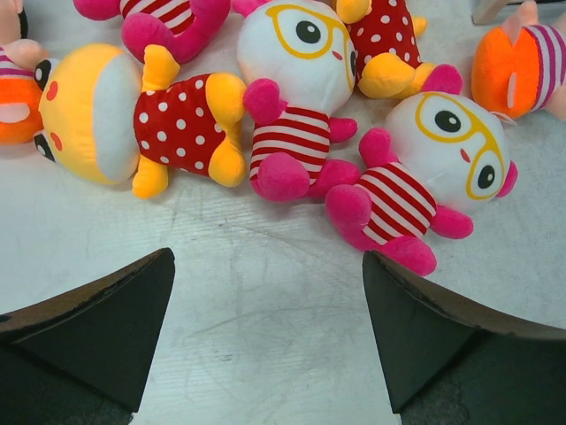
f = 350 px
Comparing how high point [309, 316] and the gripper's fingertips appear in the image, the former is lower.
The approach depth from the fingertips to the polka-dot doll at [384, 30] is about 0.243 metres.
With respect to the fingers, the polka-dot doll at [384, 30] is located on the right.
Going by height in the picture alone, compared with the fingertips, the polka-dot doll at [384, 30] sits higher.
